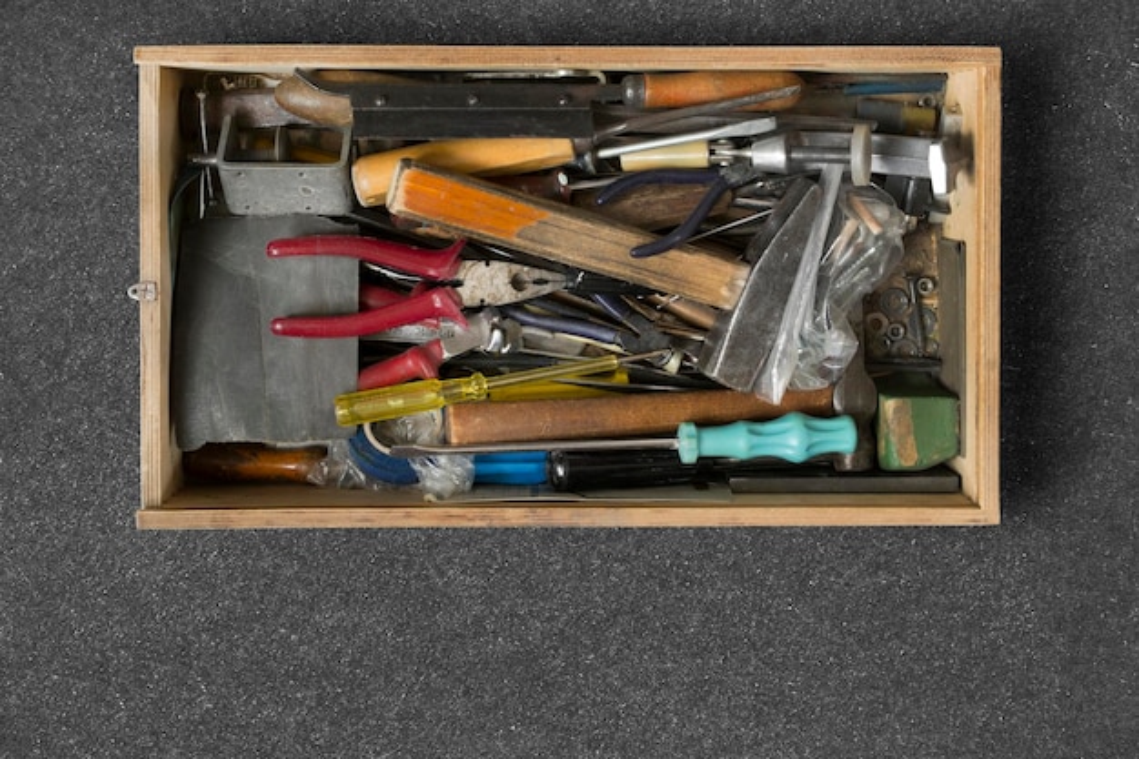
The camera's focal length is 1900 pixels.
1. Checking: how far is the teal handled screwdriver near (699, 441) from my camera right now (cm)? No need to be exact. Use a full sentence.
Seen from the camera, the teal handled screwdriver near (699, 441) lies at a depth of 113 cm.
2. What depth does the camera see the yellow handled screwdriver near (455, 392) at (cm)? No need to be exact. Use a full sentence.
Relative to the camera, the yellow handled screwdriver near (455, 392) sits at a depth of 114 cm.
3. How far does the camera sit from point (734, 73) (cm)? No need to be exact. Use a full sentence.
The camera's distance to point (734, 73) comes out to 112 cm.
